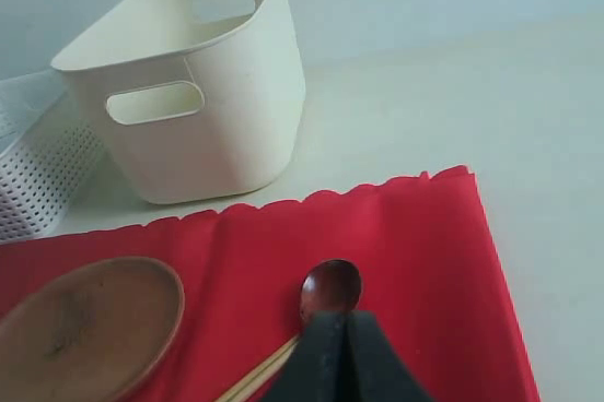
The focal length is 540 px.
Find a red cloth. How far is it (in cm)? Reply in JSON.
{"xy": [415, 234], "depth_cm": 38.3}
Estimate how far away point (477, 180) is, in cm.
43.0
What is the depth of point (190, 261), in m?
0.42
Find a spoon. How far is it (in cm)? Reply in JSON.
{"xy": [333, 283], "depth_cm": 35.7}
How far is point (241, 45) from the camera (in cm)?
41.4
